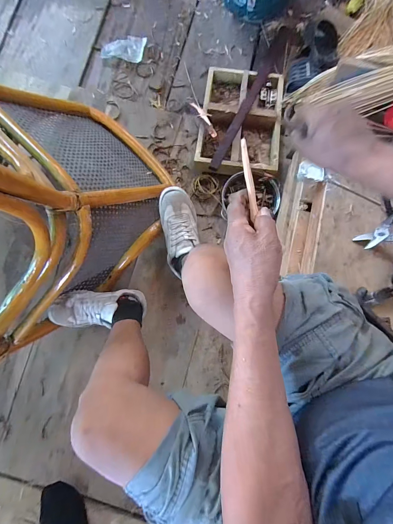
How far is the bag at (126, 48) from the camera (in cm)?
92.0
